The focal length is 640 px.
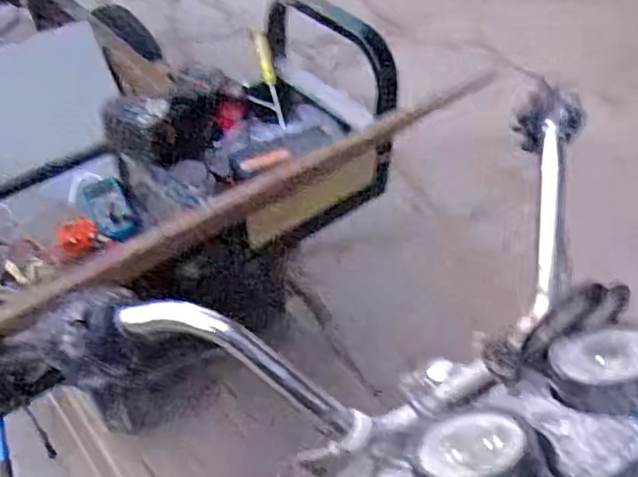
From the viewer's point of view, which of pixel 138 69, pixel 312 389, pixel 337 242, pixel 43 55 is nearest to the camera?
pixel 312 389

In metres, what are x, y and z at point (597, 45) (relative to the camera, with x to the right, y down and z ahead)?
(0.951, -0.661, 2.184)

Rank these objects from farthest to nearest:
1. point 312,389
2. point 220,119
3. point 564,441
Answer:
point 220,119
point 312,389
point 564,441

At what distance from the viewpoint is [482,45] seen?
2.491 meters

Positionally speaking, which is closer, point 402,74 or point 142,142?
point 142,142

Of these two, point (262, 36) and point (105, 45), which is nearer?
point (262, 36)

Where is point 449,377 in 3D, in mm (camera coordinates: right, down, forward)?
(119, 127, 583)

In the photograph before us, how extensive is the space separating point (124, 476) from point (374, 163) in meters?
0.722

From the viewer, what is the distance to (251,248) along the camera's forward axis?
103.2 centimetres

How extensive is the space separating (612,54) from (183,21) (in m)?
1.580

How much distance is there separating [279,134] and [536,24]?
1.532 m

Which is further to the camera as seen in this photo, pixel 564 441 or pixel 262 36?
pixel 262 36

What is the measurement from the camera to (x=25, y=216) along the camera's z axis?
1.179m

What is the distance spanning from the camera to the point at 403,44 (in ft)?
8.541

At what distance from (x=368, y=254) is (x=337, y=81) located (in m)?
0.671

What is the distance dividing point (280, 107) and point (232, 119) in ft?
0.344

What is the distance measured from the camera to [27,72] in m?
2.194

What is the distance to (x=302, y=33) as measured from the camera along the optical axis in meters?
2.142

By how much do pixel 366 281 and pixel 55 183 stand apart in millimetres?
959

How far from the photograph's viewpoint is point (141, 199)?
1.097m

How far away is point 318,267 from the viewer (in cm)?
186.3

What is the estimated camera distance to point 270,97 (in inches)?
47.89

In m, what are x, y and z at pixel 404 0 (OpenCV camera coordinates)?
(0.332, -0.927, 2.486)
